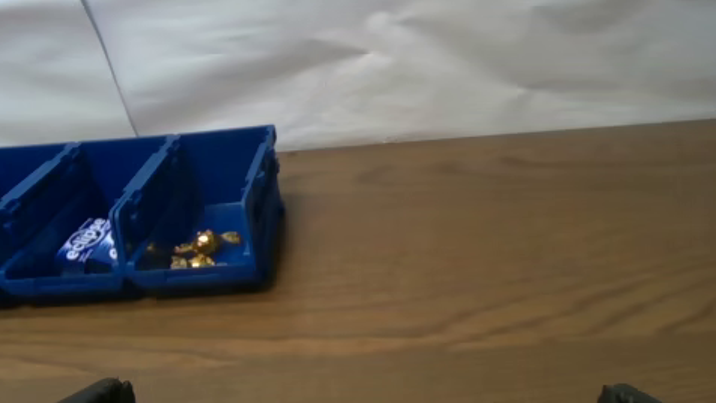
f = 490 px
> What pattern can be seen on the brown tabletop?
The tabletop has a wood grain pattern of darker and lighter streaks.
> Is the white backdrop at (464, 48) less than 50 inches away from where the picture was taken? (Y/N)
Y
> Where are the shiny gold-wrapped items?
They are inside the rightmost compartment of the blue bin.
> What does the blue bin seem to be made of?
Hard plastic
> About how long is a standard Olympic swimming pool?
A standard Olympic swimming pool is 50 metres long.
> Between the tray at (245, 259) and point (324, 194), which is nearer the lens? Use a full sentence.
In this photo, of point (324, 194) and the tray at (245, 259), the one closer to the camera is the tray at (245, 259).
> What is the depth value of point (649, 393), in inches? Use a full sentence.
From the viewpoint of this photo, point (649, 393) is 11.0 inches away.
